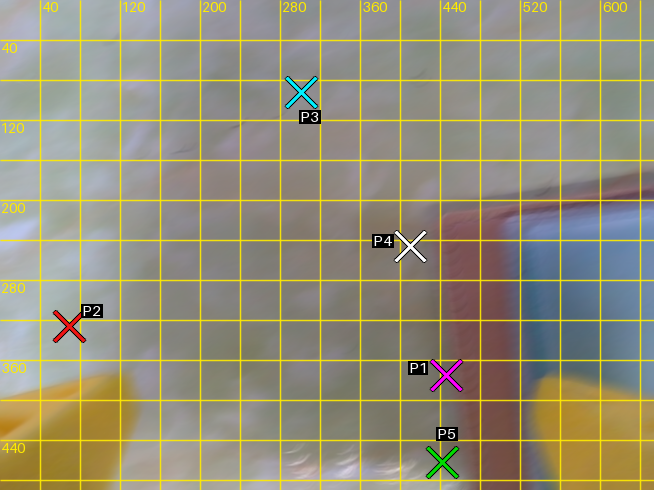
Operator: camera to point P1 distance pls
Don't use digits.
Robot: eleven centimetres
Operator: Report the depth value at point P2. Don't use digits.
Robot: twelve centimetres
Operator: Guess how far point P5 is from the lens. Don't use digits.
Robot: eleven centimetres
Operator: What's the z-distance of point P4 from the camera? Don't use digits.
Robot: eleven centimetres
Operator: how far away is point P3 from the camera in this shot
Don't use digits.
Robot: eleven centimetres
